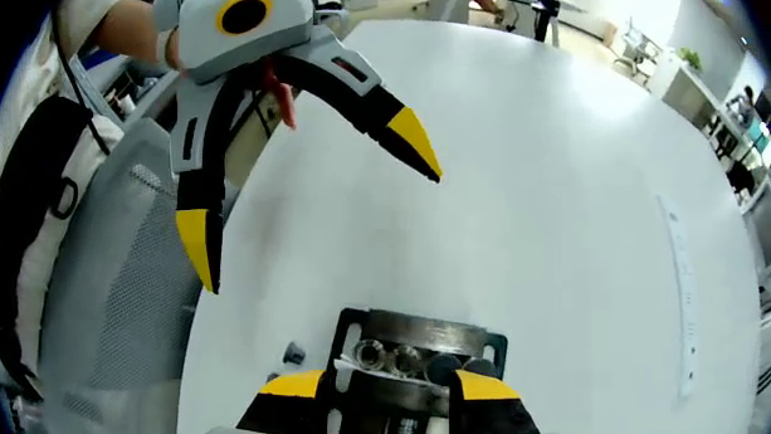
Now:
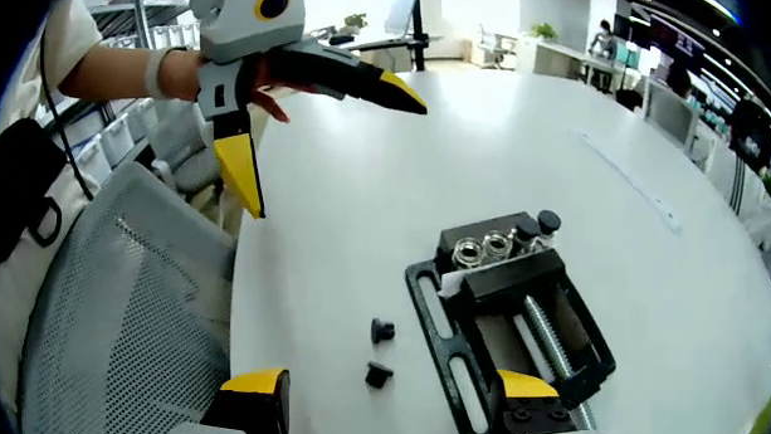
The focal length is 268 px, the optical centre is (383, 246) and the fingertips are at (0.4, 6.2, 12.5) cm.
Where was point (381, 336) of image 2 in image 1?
[290, 360]
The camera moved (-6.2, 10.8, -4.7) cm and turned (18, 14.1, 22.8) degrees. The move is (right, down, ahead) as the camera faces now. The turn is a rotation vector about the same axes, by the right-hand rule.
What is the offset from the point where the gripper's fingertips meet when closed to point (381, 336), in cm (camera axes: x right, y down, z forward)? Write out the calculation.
Match in image 1: (290, 360)
Lens distortion: too large to triangulate
Depth by eye ≈ 18.0 cm
Right of the camera ≈ -0.1 cm
Down from the camera ≈ 6.3 cm
Offset = (right, down, depth) - fingertips = (-0.1, 6.3, 18.0) - (0.4, 6.2, 12.5) = (-0.5, 0.1, 5.5) cm
Between the fingers? no
